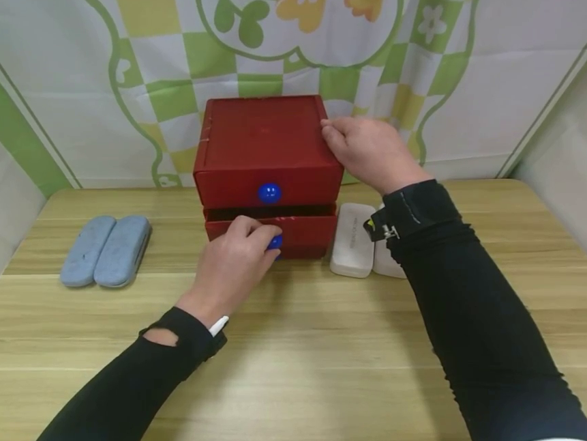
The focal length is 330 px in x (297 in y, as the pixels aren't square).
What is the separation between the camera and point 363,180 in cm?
38.8

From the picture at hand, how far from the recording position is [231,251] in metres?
0.380

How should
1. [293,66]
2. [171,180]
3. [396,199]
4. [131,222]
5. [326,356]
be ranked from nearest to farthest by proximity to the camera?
1. [396,199]
2. [326,356]
3. [293,66]
4. [131,222]
5. [171,180]

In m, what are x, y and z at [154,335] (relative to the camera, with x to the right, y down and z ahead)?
(-0.146, 0.135, 0.336)

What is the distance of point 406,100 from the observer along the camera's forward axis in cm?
61.5

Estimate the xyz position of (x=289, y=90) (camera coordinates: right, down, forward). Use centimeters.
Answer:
(-0.7, -24.3, 57.4)

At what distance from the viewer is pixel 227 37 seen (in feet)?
1.556

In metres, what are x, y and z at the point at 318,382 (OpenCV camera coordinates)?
(0.033, 0.236, 0.438)

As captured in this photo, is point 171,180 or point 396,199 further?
point 171,180

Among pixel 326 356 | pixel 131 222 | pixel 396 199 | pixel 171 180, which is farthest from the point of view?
pixel 171 180

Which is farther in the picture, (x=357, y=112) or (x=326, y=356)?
(x=357, y=112)

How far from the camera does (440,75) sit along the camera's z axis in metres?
0.561

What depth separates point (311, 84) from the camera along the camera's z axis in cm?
58.8

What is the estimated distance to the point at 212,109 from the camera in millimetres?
512

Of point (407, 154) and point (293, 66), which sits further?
point (293, 66)

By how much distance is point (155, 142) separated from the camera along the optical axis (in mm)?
585

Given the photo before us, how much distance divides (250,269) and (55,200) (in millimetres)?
536

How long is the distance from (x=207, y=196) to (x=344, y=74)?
0.327 metres

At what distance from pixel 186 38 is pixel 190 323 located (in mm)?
431

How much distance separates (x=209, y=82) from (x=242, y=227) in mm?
298

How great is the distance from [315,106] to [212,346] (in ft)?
1.329

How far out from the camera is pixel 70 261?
51.9cm

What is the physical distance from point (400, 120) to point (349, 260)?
1.024 ft
